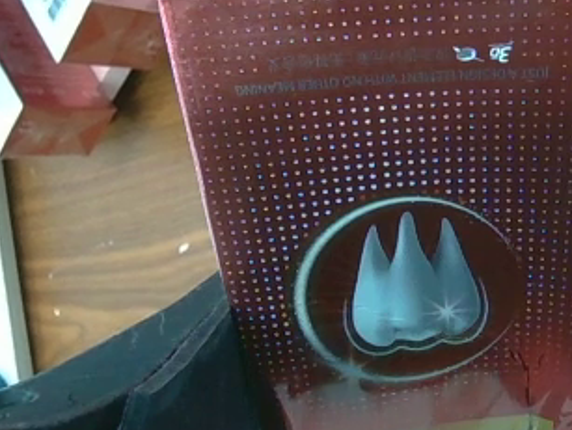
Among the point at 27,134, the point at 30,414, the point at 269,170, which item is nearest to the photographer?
the point at 30,414

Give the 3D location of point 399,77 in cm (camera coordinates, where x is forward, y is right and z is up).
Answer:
(9.0, 1.4, 1.7)

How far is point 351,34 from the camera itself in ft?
0.289

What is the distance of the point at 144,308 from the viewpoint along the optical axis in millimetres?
490

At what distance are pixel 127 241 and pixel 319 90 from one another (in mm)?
420

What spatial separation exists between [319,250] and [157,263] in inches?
15.08

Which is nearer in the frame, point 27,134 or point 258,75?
point 258,75

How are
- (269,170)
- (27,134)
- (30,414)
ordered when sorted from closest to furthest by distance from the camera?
1. (30,414)
2. (269,170)
3. (27,134)

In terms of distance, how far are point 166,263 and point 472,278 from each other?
38.1 centimetres

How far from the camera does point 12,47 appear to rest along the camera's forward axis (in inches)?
17.09

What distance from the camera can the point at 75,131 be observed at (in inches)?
17.42

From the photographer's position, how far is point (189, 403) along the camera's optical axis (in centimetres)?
9.1

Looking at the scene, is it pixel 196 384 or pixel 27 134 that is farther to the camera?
pixel 27 134

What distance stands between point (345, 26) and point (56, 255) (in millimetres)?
498

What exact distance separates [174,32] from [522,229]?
5.3cm

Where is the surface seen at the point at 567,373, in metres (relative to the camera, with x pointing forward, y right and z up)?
(0.112, 0.044, -0.025)

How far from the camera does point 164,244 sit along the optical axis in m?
0.470

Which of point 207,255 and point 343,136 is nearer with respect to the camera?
point 343,136

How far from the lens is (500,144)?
92mm

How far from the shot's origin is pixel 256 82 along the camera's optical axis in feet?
0.305

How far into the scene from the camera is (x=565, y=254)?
0.101 meters

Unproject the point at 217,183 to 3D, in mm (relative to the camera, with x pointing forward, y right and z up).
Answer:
(101, -9, 4)

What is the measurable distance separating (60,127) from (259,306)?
352 millimetres
